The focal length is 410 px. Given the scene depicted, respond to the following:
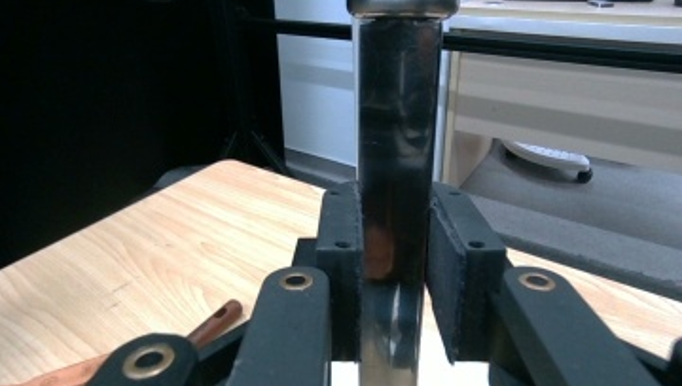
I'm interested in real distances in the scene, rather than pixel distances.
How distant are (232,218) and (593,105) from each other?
112.2 cm

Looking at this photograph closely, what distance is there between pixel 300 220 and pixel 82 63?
115.6 cm

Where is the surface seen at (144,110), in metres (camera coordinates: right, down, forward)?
(-0.713, -0.301, 1.519)

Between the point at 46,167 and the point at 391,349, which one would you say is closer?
the point at 391,349

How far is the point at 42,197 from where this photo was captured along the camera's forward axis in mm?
1336

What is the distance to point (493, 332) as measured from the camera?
7.5cm

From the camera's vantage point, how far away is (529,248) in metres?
1.35

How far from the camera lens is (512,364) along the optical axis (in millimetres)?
67

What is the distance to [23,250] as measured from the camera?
4.409 feet

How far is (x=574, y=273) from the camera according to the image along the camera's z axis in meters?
0.43

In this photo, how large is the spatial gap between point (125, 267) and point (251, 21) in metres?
1.14

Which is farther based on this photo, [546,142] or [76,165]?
[76,165]

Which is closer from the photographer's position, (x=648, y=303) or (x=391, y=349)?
(x=391, y=349)

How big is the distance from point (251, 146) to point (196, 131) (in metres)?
0.25

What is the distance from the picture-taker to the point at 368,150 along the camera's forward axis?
0.291 feet

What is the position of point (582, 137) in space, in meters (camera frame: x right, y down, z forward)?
(0.741, -0.171, 1.231)

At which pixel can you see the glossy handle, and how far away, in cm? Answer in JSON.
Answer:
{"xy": [394, 154], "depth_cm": 8.9}

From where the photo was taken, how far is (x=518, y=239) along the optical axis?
1.40m
